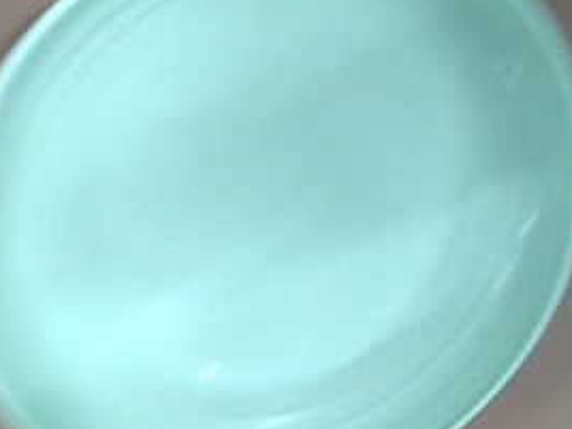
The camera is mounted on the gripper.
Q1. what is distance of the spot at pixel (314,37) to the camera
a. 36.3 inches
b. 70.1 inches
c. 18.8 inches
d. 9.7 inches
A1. d.

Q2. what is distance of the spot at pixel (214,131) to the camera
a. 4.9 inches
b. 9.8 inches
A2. b.

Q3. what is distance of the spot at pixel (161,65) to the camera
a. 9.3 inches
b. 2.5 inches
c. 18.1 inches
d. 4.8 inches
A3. a.

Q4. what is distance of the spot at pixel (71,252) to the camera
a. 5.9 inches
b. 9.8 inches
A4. b.

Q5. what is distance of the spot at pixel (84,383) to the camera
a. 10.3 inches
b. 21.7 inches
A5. a.

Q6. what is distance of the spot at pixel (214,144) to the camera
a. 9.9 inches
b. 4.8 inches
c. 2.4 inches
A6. a.

